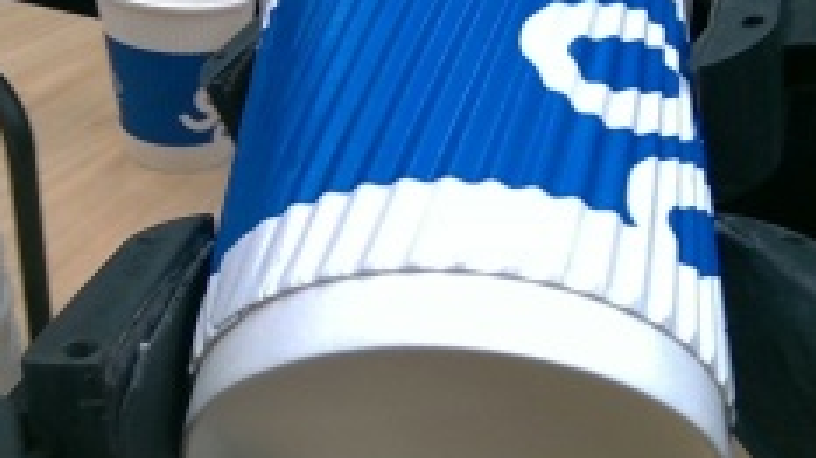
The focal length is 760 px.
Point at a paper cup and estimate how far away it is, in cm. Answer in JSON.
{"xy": [464, 407], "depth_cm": 6.4}
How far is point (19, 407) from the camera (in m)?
0.07
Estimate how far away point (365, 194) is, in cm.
6.7
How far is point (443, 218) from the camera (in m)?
0.06
